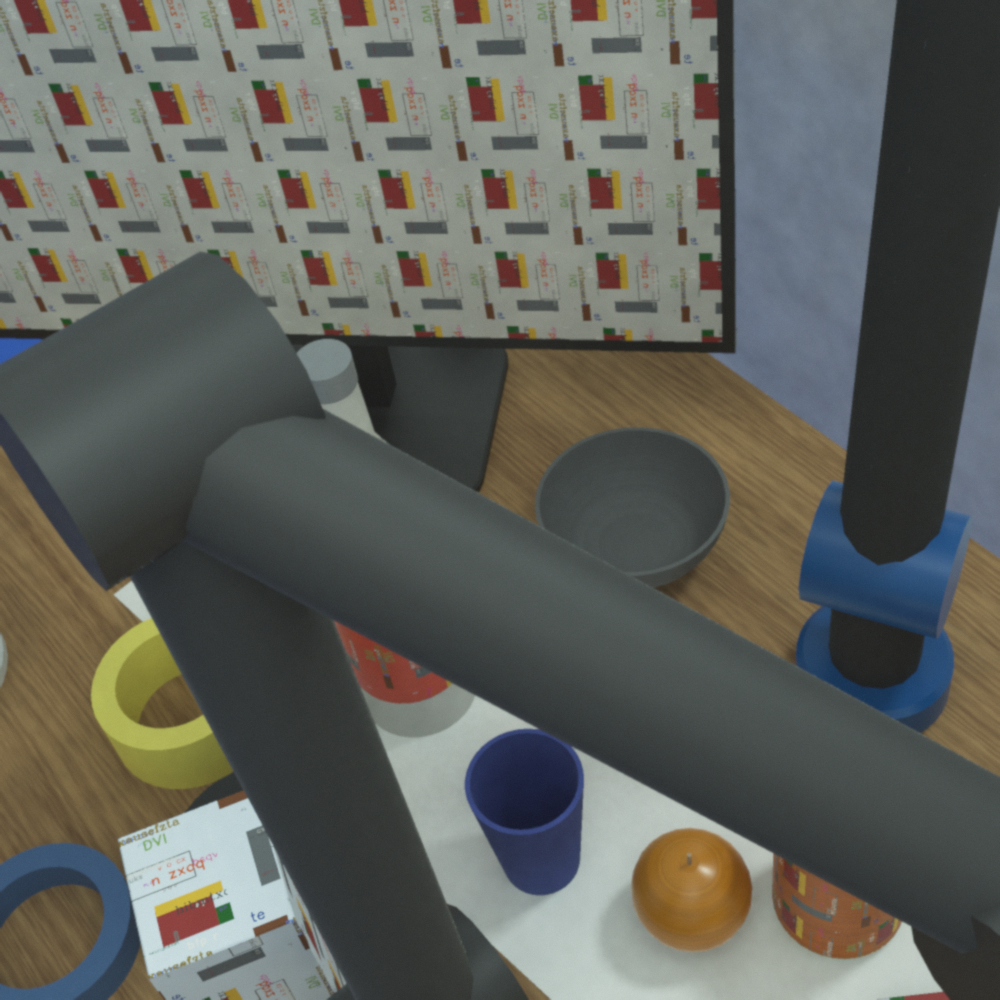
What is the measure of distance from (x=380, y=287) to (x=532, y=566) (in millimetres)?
657

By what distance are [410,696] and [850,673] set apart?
26.7 centimetres

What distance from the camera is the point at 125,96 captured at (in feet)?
3.092

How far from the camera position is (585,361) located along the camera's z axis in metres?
1.164

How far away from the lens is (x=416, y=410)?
1.137 m

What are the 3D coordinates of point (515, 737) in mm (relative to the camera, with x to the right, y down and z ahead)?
(9, 134, 846)

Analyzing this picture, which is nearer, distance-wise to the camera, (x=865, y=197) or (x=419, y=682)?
(x=419, y=682)

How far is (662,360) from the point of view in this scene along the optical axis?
115.4cm

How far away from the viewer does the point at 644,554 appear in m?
1.029

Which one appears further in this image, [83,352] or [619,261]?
[619,261]

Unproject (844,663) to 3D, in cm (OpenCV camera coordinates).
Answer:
(20.6, 9.8, 90.0)

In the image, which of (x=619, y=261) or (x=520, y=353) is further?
(x=520, y=353)

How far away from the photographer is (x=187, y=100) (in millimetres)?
937

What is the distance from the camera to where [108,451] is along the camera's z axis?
0.378 metres

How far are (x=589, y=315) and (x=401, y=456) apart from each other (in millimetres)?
628

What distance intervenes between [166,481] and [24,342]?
77.62 inches

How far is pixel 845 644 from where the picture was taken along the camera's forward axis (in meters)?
0.886

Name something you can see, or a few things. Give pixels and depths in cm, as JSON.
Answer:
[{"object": "box", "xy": [223, 910], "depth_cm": 69.0}, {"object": "bowl", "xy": [637, 501], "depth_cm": 105.7}]
